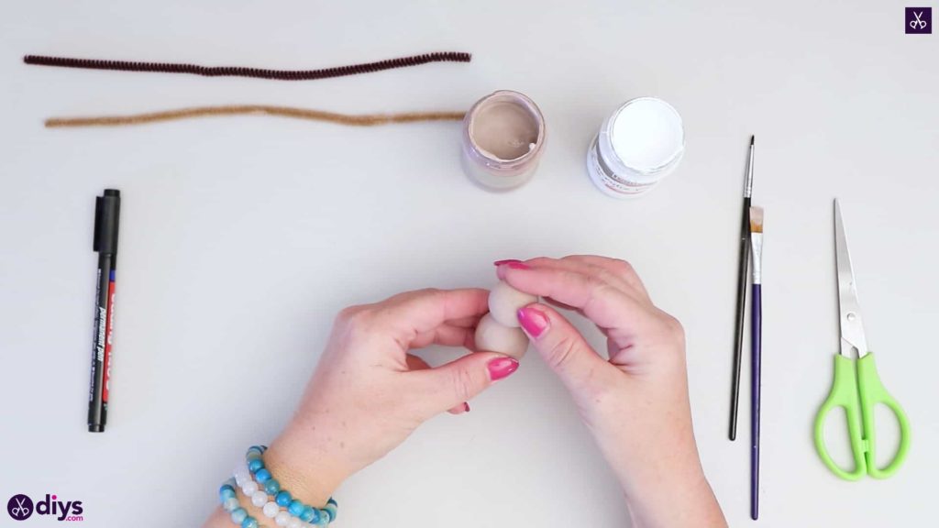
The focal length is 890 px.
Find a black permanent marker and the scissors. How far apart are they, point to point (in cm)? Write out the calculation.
Black permanent marker: pixel (104, 305), depth ≈ 53.0 cm
Scissors: pixel (856, 382), depth ≈ 53.6 cm
Difference in the image plane ≈ 45.4 cm
Depth difference = 53.6 − 53.0 = 0.6 cm
Total distance = √(difference in the image plane² + depth difference²) = √(45.4² + 0.6²) = 45.4 cm
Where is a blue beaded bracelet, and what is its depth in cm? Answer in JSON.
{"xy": [278, 496], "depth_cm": 47.0}
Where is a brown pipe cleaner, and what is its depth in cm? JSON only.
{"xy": [248, 71], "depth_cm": 54.5}
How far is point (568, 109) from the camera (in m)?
0.546
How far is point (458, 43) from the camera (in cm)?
54.7
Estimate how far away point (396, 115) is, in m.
0.544
